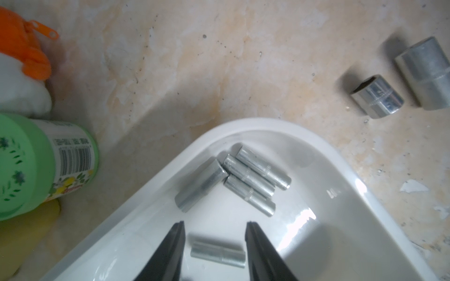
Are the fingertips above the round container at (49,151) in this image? no
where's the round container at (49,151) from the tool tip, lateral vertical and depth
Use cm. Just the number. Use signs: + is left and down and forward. (12.0, -3.2, 3.4)
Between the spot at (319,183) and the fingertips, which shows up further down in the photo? the fingertips
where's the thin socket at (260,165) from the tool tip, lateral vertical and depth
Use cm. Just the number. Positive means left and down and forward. (-3.4, -1.2, 4.6)
